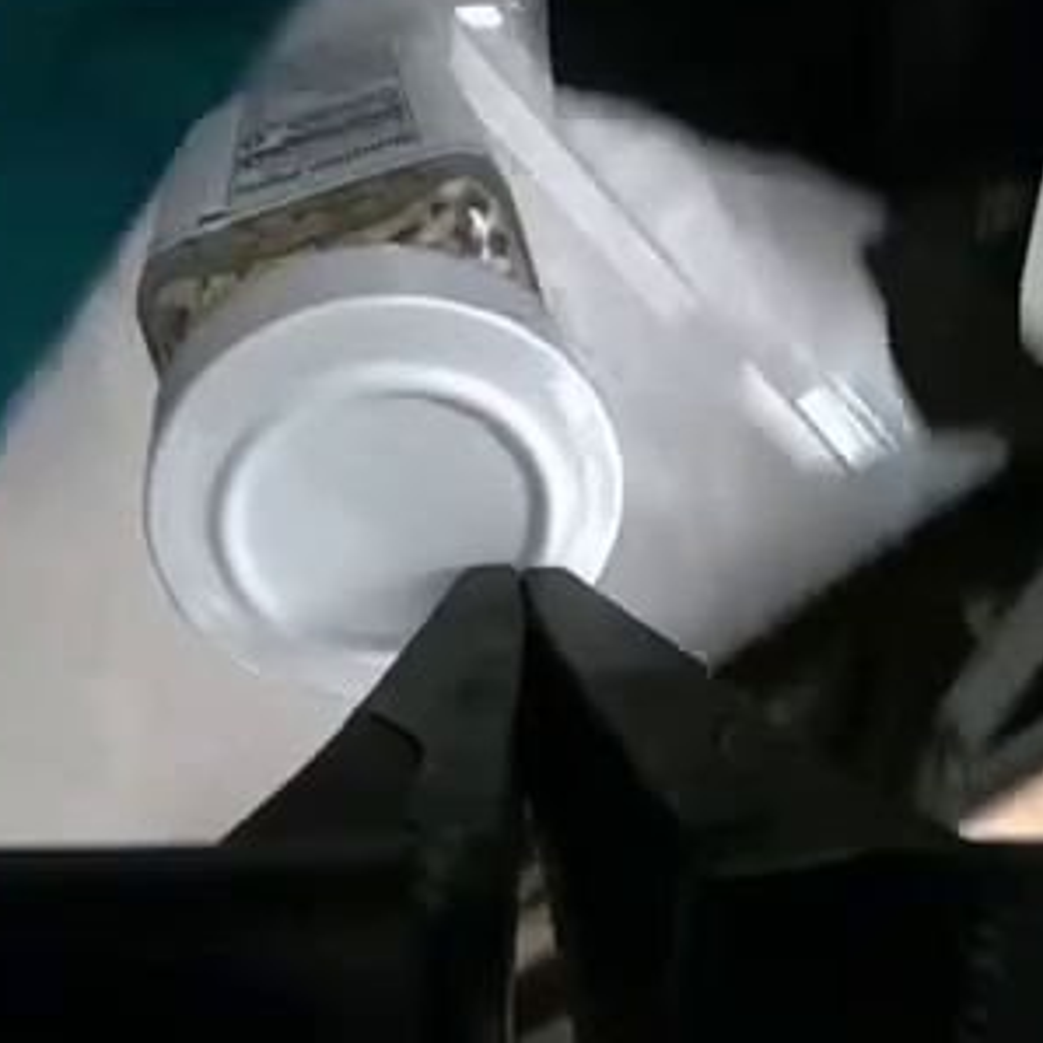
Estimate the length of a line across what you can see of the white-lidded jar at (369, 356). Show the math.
Actual span: about 3.9 cm
Opposite edges: (152, 449), (535, 286)
Apparent span = sqrt((535 - 152)^2 + (449 - 286)^2) = 416 px
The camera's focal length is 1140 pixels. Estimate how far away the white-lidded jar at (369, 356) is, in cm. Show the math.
Depth = focal length * actual span / apparent span = 1140 * 3.9 / 416 = 10.7 cm
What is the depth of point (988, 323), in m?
0.17
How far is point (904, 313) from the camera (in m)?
0.18
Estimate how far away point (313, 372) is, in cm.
10.2
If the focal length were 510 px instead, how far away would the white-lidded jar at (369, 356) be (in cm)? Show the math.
Depth = focal length * actual span / apparent span = 510 * 3.9 / 416 = 4.8 cm
